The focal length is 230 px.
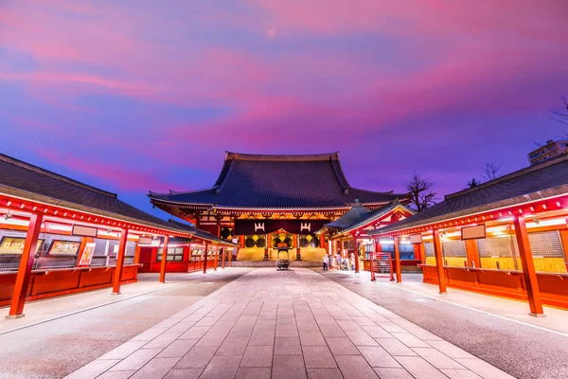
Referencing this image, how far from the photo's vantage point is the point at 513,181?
26.4ft

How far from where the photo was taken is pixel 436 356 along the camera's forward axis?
3564 mm

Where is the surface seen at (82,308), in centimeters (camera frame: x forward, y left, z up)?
(664, 569, -336)

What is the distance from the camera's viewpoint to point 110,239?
37.7 ft

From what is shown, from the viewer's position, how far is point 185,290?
1002 cm

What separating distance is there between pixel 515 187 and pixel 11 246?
15.6m

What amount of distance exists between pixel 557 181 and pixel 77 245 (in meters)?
15.5

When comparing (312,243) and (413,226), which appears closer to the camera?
(413,226)

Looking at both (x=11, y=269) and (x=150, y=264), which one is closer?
(x=11, y=269)

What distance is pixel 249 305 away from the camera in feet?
23.2

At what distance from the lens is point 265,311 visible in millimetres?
6383

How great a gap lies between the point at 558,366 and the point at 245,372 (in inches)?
169

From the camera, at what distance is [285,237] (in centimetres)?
2873

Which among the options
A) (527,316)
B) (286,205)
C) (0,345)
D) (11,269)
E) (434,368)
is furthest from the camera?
(286,205)

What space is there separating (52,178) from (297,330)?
10935 mm

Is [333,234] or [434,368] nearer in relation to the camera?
[434,368]

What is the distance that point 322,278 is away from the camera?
48.2 feet

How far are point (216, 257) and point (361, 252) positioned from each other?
13176 mm

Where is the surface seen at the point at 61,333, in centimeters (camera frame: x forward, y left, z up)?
(462, 439, -283)

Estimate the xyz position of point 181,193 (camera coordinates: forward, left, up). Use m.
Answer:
(27.28, 11.94, -0.50)

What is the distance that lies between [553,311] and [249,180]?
30328mm

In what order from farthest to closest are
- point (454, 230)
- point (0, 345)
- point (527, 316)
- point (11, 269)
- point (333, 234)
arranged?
point (333, 234)
point (454, 230)
point (11, 269)
point (527, 316)
point (0, 345)

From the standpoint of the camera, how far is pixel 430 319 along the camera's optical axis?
554cm
